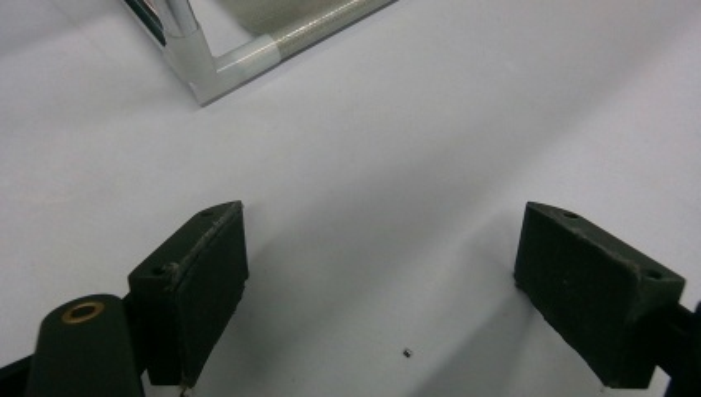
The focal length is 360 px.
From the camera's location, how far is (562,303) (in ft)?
0.251

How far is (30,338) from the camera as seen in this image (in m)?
0.097

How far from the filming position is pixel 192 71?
128 millimetres

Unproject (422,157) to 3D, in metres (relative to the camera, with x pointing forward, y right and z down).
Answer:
(0.131, 0.026, -0.015)

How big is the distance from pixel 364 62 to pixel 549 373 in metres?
0.129

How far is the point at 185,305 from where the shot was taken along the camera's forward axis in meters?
0.063

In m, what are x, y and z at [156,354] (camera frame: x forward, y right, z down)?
(0.062, -0.034, 0.027)

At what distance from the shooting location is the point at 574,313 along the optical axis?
0.240 ft

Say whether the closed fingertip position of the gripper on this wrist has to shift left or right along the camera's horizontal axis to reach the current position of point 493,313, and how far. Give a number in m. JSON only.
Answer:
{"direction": "right", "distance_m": 0.033}

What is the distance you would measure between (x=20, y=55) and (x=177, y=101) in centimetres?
7.9

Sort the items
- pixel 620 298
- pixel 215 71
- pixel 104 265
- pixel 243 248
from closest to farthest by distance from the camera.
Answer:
pixel 620 298
pixel 243 248
pixel 104 265
pixel 215 71

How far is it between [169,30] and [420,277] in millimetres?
113

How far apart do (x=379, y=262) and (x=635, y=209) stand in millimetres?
89

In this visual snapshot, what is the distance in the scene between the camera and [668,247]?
0.375 feet

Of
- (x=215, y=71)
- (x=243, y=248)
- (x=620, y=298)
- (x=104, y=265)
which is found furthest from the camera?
(x=215, y=71)

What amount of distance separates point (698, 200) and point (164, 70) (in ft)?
0.680

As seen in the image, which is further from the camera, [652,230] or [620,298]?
[652,230]

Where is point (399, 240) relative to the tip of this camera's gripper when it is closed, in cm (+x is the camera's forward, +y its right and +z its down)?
(0.3, 0.6, 0.6)

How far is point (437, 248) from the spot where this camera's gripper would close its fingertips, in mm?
20

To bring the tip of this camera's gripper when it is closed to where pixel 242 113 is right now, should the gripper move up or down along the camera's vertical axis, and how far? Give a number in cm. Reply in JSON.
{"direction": "up", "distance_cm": 4.1}

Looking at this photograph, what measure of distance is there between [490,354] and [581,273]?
4.2 centimetres

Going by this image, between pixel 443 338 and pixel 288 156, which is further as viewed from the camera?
pixel 288 156

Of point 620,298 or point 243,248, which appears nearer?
point 620,298

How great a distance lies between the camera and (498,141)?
0.438ft

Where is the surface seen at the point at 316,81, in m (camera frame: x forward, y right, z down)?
(0.148, -0.014, -0.048)

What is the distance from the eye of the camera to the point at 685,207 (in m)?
0.121

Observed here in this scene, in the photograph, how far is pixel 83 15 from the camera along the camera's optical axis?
16.8cm
